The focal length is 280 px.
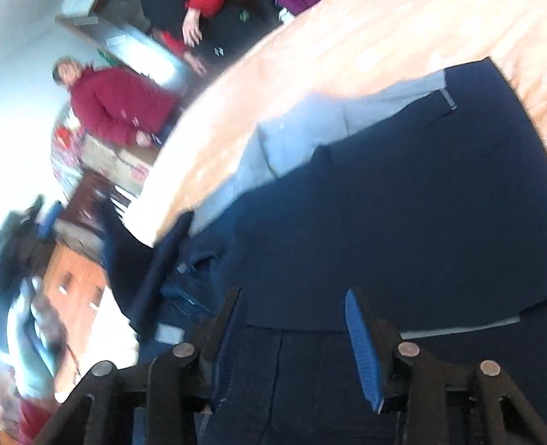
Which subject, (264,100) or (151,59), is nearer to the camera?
(264,100)

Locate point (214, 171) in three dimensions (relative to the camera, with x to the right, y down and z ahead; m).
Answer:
(-0.116, -0.099, 0.537)

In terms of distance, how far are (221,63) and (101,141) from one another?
0.933 metres

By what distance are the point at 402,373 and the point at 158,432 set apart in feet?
0.215

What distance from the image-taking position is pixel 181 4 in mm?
989

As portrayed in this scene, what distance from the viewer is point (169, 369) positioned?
68 millimetres

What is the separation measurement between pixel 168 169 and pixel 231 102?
12.86 inches

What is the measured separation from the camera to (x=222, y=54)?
1192 millimetres

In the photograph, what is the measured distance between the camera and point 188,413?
0.179ft

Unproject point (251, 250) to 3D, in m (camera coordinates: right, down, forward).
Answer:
(-0.021, 0.026, 0.268)

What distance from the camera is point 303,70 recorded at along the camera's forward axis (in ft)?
1.568

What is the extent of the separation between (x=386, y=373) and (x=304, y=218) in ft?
0.571

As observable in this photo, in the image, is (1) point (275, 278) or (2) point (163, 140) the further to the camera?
(2) point (163, 140)

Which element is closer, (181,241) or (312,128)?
(312,128)

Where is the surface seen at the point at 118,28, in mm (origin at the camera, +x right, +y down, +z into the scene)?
(-1657, -2009, 2088)

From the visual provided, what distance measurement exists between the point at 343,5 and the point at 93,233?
1.860 m

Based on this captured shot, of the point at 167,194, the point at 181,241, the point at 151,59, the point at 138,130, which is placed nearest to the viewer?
the point at 181,241

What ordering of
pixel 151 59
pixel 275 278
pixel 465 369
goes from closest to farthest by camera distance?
pixel 465 369
pixel 275 278
pixel 151 59

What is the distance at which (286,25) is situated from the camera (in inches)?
34.51

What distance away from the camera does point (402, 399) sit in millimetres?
58

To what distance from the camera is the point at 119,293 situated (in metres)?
0.390

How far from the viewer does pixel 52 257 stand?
112.1 cm

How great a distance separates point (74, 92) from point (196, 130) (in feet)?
3.847
